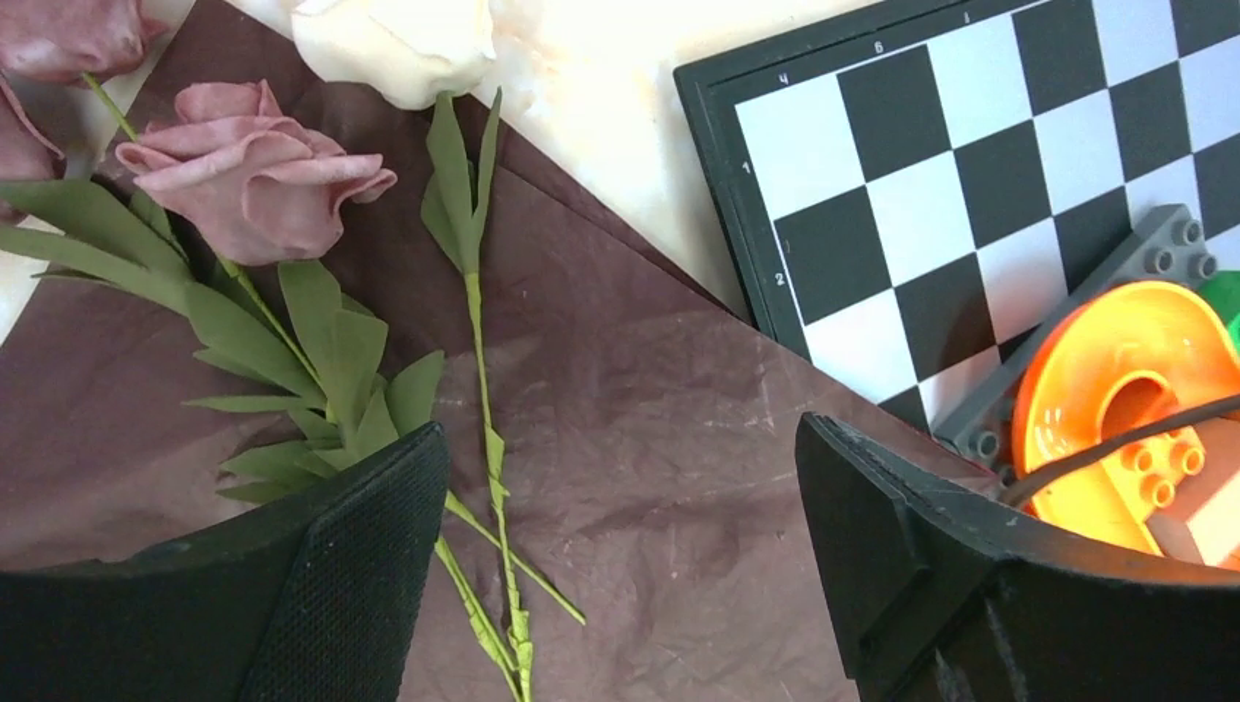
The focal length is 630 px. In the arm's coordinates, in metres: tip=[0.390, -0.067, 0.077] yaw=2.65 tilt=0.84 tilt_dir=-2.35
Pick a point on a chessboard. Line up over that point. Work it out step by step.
Chessboard: pixel (945, 142)
Where the gripper would land: (580, 401)
Gap right in the picture ≈ 0.119 m
Gap up in the picture ≈ 0.085 m
Picture right, in the arm's axes = (cos(yaw), sin(yaw)) = (cos(2.65), sin(2.65)) = (-0.882, 0.472)
Picture up, in the arm's axes = (-sin(yaw), cos(yaw)) = (-0.472, -0.882)
Move = gap right × picture right + gap up × picture up = 0.119 × (-0.882, 0.472) + 0.085 × (-0.472, -0.882) = (-0.145, -0.019) m
New position = tip + move = (0.390, -0.067) + (-0.145, -0.019) = (0.245, -0.086) m
Distance to move = √((-0.145)² + (-0.019)²) = 0.146 m
Lined up before moving (within 0.02 m)? 0.146 ≥ 0.02, so no
